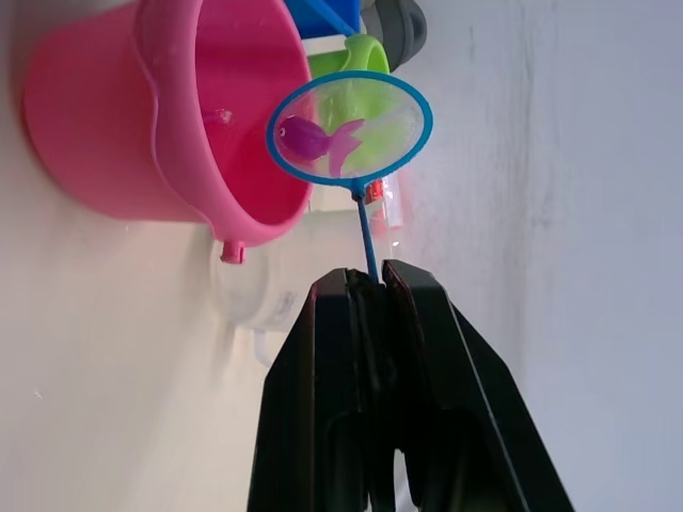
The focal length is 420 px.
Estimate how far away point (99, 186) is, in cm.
16.5
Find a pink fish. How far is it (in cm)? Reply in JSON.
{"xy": [302, 136], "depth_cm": 17.3}
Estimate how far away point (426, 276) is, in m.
0.078
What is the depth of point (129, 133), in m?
0.141
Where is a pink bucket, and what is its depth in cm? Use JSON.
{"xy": [155, 170], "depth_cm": 14.5}
